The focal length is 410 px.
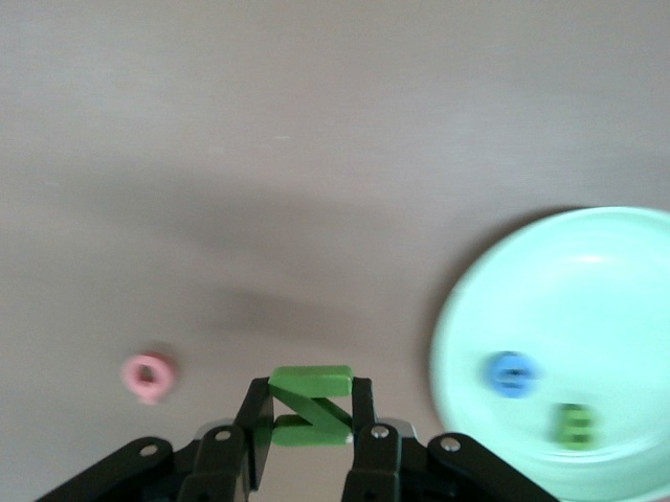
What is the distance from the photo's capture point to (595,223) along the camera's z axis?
0.814 feet

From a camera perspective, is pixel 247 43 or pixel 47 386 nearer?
pixel 247 43

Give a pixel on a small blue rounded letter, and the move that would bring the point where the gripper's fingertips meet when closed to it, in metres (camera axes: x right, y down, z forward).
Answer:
(512, 372), offset (0.130, 0.022, 0.111)

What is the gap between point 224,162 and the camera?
10.62 inches

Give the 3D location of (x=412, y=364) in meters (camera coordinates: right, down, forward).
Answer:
(0.053, 0.079, 0.284)

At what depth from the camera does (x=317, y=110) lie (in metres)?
0.261

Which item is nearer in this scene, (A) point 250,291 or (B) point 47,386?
(A) point 250,291

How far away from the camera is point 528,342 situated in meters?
0.274

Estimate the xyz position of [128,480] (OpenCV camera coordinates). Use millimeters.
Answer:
(-50, 55, 97)

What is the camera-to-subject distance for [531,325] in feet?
0.892

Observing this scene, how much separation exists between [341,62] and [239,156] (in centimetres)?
8.9

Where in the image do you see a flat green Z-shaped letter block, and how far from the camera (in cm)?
(311, 402), 14.9 cm

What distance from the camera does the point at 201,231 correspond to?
0.278 m

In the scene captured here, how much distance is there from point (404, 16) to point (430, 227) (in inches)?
5.22

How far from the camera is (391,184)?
0.871 feet

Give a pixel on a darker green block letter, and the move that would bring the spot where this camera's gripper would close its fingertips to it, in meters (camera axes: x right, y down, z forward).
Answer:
[575,424], offset (0.175, 0.058, 0.112)

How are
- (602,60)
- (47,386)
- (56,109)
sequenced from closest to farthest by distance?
(602,60)
(56,109)
(47,386)

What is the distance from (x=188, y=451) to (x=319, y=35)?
24.0 centimetres

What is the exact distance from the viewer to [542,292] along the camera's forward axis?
26.8 centimetres

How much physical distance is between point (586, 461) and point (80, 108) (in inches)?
16.67
